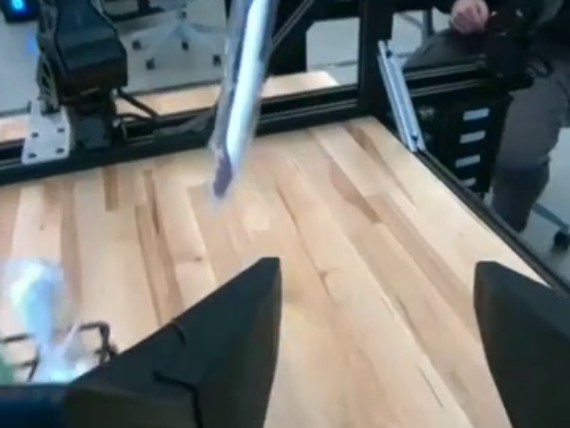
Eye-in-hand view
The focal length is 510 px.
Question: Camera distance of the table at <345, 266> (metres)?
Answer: 0.522

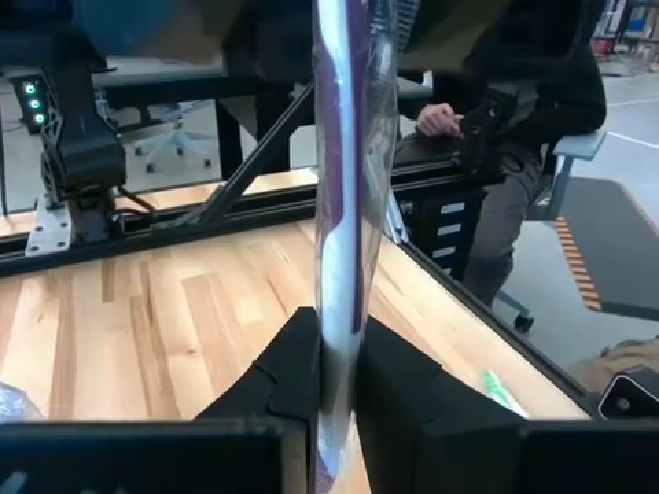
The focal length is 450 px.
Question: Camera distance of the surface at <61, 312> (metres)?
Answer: 0.495

